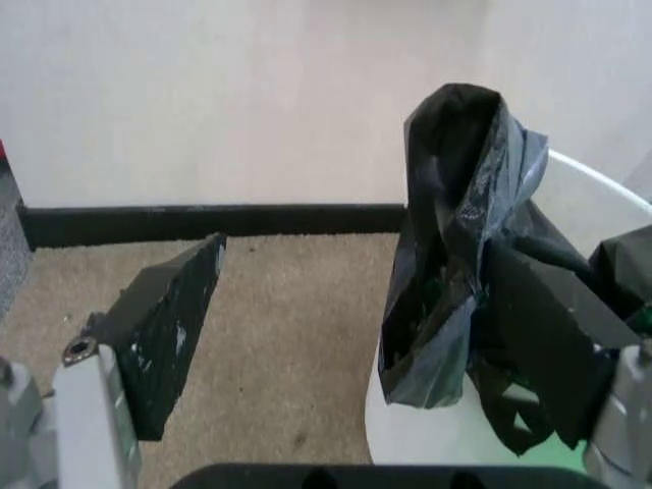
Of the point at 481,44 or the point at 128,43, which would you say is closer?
the point at 128,43

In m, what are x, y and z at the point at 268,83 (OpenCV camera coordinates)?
(-0.085, -0.187, 0.501)

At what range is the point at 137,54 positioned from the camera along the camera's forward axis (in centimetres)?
44.1

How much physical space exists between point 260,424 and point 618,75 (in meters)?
0.830

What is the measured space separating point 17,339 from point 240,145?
35.7cm

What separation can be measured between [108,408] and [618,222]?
43.2 centimetres

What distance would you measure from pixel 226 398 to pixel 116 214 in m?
0.305

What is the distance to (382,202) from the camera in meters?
0.665

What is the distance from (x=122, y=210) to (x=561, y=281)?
59.7 centimetres

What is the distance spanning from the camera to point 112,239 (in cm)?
55.0

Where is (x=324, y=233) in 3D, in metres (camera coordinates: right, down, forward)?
(0.001, -0.020, 0.655)

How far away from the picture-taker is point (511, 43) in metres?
0.570

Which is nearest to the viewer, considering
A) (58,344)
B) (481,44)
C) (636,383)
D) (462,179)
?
(636,383)

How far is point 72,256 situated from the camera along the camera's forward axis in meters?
0.525

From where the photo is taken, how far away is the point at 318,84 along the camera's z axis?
1.710ft

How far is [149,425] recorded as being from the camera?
8.1cm

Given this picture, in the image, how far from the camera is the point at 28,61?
1.366ft

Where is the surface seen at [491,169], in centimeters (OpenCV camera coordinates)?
(6.2, -2.2, 12.3)

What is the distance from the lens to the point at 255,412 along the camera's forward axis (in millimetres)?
416

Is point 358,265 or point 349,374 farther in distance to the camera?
point 358,265

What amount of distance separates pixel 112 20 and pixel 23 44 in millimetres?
106

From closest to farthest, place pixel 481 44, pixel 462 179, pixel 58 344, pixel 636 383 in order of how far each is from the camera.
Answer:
pixel 636 383, pixel 462 179, pixel 58 344, pixel 481 44

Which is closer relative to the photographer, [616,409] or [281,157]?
[616,409]
